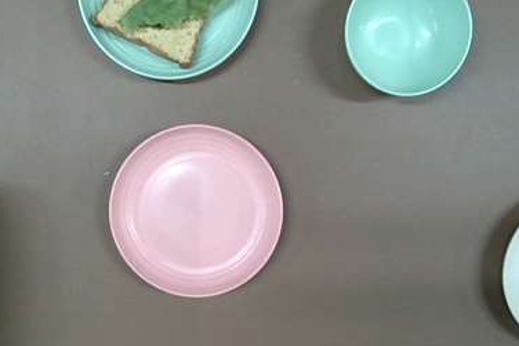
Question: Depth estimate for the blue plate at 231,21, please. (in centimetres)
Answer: 59.9 centimetres

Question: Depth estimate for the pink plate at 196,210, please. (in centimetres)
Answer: 63.4 centimetres

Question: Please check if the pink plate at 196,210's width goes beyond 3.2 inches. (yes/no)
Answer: yes

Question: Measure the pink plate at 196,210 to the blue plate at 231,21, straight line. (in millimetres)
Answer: 218 millimetres

